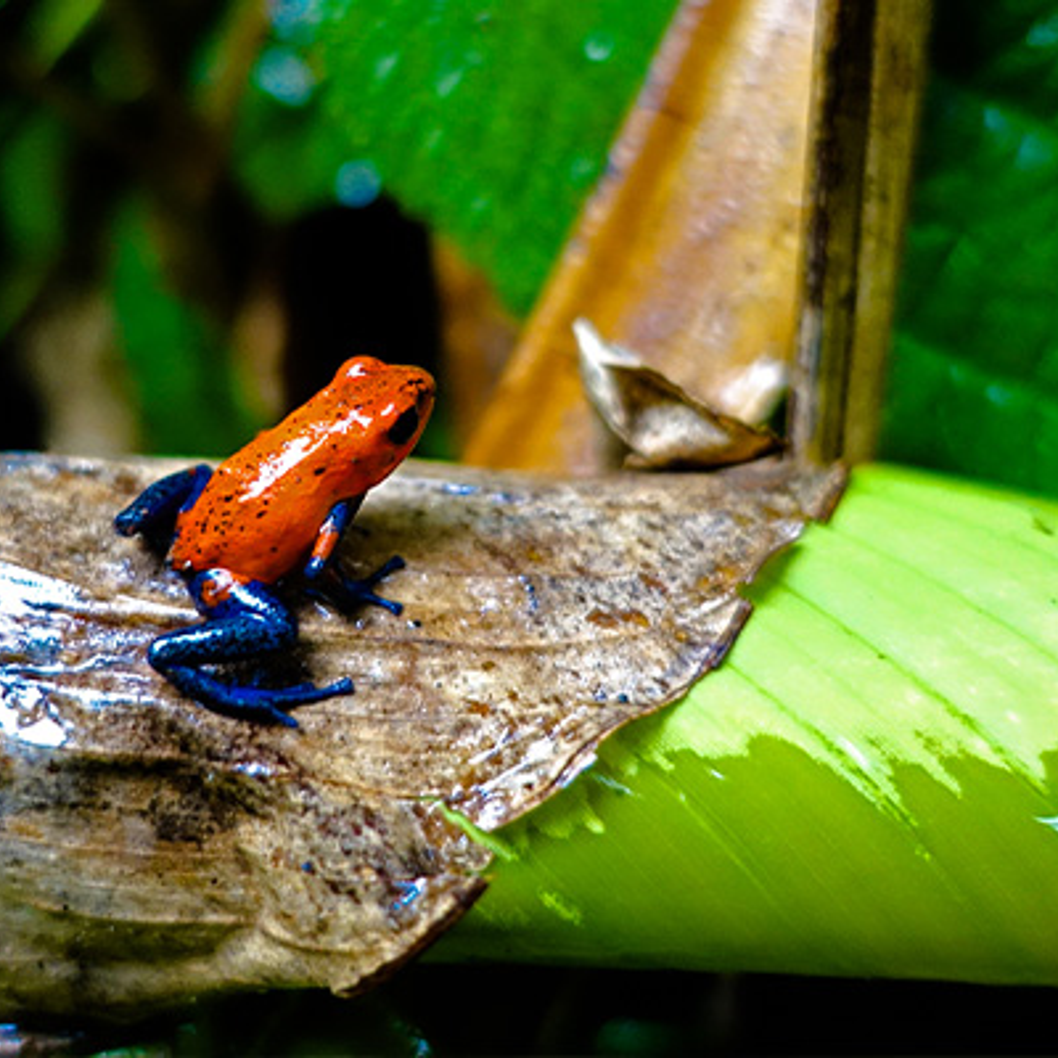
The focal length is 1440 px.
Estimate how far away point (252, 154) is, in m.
0.124
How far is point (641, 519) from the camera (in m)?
0.080
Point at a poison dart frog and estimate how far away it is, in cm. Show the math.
Location: (279, 532)
Endpoints: (178, 689), (384, 363)
Apparent size = √((384 - 178)² + (689 - 363)²) = 386 px
Physical size ≈ 2.2 cm
Distance from the camera = focal length × physical size / apparent size = 1440 × 2.2 / 386 = 8.2 cm
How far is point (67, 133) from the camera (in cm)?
12.8
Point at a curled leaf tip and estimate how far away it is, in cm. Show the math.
Location: (659, 411)
Endpoints: (575, 337), (744, 461)
Apparent size = √((744 - 575)² + (461 - 337)²) = 210 px
Physical size ≈ 1.3 cm
Distance from the camera = focal length × physical size / apparent size = 1440 × 1.3 / 210 = 8.9 cm
